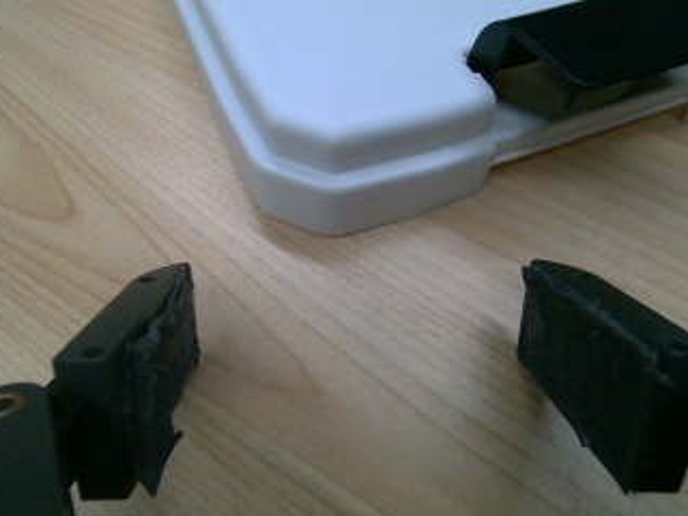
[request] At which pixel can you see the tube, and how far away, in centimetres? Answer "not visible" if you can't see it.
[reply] not visible
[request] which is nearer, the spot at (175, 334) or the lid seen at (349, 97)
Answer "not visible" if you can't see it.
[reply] spot at (175, 334)
